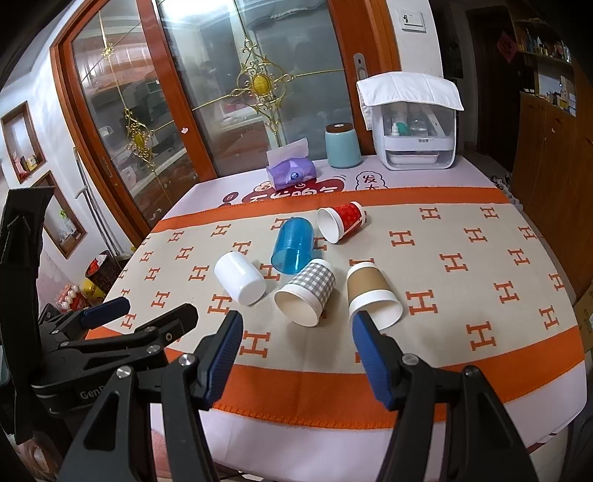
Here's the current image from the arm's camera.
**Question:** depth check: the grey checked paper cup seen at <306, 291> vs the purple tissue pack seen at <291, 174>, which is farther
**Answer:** That would be the purple tissue pack.

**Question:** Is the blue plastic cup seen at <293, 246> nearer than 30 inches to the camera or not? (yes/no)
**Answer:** yes

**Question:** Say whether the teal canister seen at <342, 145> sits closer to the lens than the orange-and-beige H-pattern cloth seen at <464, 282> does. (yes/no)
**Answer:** no

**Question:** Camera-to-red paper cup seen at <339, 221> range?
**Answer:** Approximately 16.1 inches.

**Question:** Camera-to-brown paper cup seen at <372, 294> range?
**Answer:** It's roughly 10.4 inches from the lens.

